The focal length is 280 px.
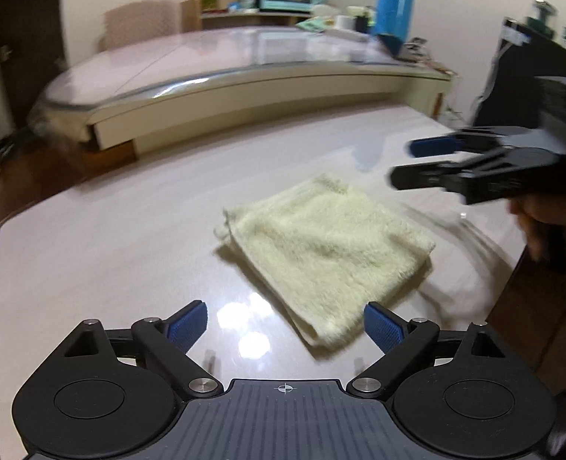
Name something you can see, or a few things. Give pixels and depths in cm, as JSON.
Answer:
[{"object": "tabletop", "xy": [117, 245], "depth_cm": 23.3}]

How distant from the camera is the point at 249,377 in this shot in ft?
0.538

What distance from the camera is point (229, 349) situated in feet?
0.581

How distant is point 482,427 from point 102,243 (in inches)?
11.70

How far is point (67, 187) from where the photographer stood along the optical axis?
294mm

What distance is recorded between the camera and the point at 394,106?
550mm

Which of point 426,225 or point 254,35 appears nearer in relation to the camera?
point 426,225

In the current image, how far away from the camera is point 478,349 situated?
6.9 centimetres

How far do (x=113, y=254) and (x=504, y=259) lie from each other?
42.1 cm

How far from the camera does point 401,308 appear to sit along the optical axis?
0.207 meters

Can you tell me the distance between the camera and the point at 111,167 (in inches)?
12.85

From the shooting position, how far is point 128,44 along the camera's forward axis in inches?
44.29

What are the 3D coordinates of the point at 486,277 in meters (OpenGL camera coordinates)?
(0.214, -0.049, -0.231)

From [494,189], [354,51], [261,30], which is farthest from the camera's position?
[261,30]

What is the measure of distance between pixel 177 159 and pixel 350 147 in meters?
0.243

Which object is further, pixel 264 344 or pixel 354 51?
pixel 354 51

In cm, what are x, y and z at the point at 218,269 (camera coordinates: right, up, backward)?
(-5.3, -3.3, -22.4)

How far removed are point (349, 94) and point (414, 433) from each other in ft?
1.857
